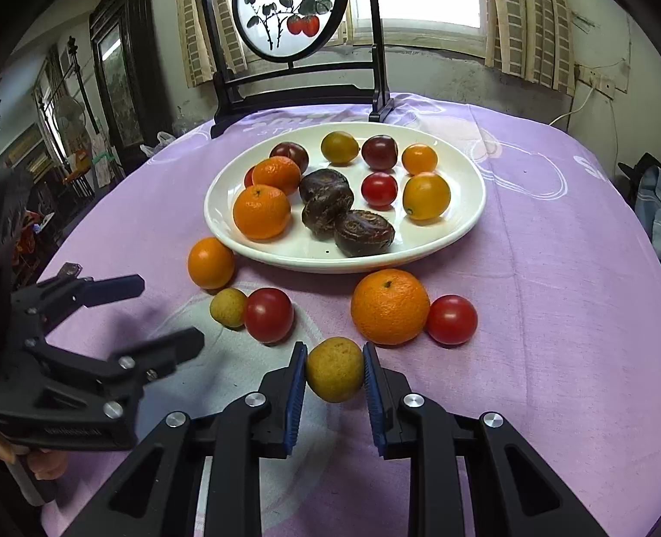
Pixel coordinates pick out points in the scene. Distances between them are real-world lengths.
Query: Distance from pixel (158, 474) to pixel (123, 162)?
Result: 2103 millimetres.
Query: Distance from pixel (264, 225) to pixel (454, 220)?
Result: 147 millimetres.
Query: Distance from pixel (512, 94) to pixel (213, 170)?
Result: 1054 millimetres.
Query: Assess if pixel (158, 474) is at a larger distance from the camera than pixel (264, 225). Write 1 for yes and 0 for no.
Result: 0
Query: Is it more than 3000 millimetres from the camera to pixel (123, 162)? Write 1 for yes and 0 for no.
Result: 0
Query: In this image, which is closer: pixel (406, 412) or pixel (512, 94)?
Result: Pixel (406, 412).
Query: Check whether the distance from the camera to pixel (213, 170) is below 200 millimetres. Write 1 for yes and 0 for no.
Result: 0
